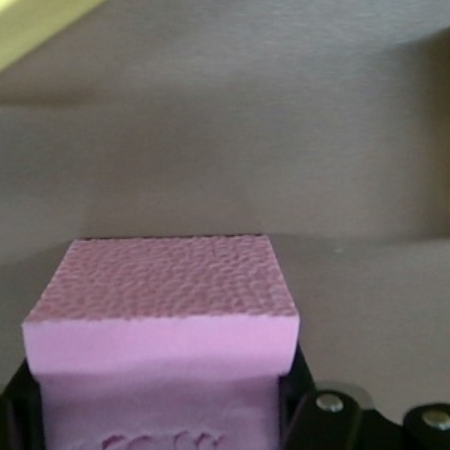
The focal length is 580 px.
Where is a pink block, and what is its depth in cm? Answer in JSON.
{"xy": [162, 340], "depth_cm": 12.6}
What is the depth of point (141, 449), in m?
0.129
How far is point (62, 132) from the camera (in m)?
0.176
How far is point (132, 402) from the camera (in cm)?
12.8
